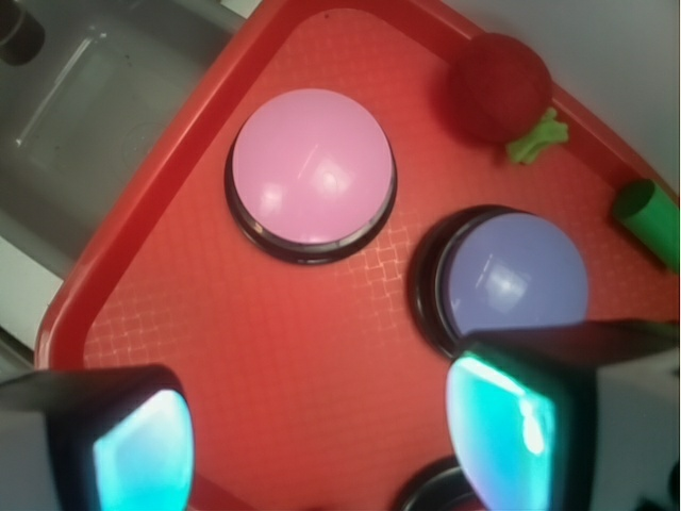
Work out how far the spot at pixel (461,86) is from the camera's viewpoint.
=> From the look of it, the spot at pixel (461,86) is 0.167 meters from the camera.
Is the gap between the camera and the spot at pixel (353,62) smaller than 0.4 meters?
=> yes
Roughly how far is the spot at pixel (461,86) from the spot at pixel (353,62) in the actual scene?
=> The distance separating the spot at pixel (461,86) and the spot at pixel (353,62) is roughly 0.062 meters.
